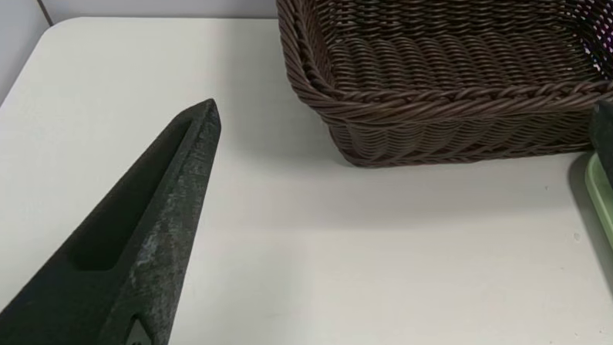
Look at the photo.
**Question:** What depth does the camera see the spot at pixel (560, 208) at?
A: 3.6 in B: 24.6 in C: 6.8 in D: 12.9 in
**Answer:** D

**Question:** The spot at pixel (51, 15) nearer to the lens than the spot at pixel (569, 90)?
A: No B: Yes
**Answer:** A

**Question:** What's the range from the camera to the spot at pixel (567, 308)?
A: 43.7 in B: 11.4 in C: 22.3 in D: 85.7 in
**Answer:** B

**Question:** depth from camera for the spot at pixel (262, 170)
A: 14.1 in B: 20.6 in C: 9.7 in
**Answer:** A

